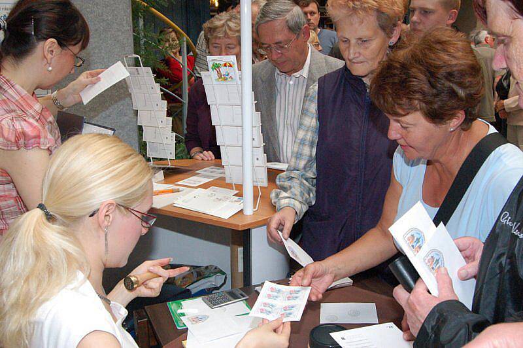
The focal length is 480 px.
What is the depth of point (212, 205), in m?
2.377
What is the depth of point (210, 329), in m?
1.466
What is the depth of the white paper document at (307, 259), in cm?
172.9
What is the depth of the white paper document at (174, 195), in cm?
247.4
